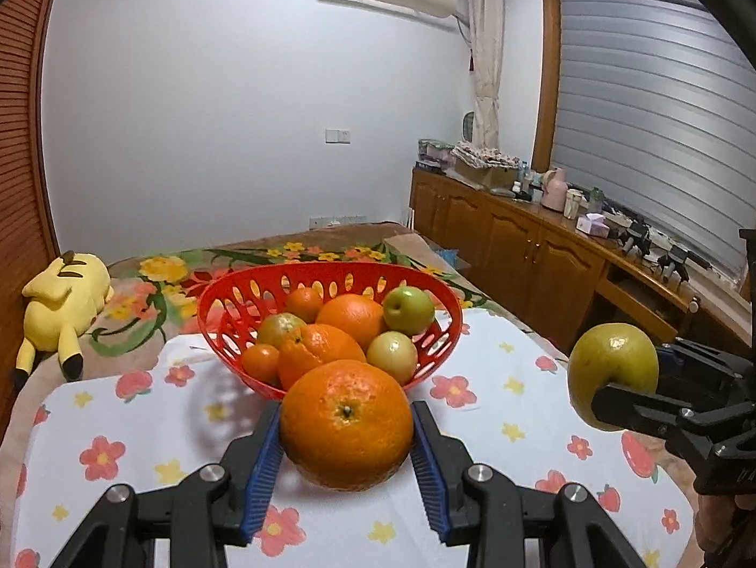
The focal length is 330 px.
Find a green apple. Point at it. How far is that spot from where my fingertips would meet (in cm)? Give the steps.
Where the fingertips would meet: pixel (349, 409), depth ~ 13.1 cm
Green apple: pixel (407, 307), depth ~ 30.7 cm
Ahead = object depth - fingertip depth = 30.7 - 13.1 = 17.6 cm
Right of the fingertips ~ 5.3 cm
Down from the fingertips ~ -4.9 cm
Straight-line distance = sqrt(ahead**2 + right**2 + down**2) = sqrt(17.6**2 + 5.3**2 + (-4.9)**2) = 19.0 cm
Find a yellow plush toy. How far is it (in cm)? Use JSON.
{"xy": [72, 290], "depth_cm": 67.3}
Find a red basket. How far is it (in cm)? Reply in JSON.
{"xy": [255, 293], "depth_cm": 37.9}
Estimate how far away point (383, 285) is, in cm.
40.3
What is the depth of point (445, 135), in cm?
210.9
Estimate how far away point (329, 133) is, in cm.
184.4
